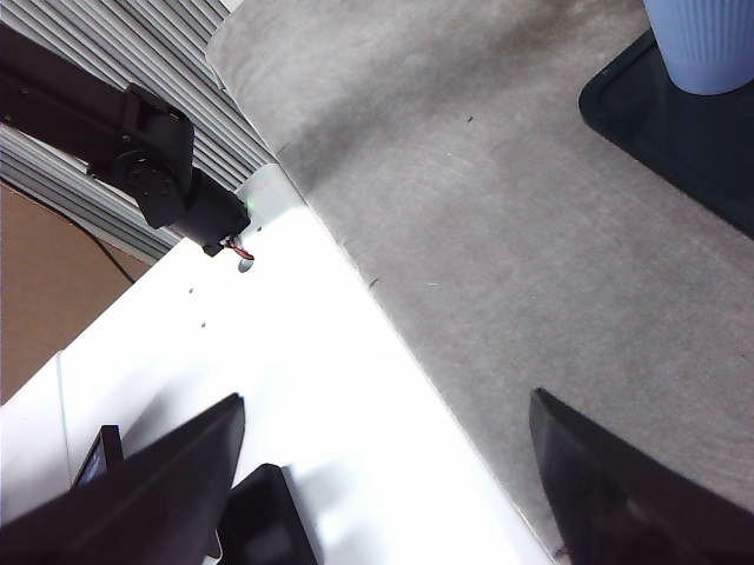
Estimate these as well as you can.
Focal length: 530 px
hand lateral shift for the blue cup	right 0.172 meters
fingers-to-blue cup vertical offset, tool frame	up 0.092 meters
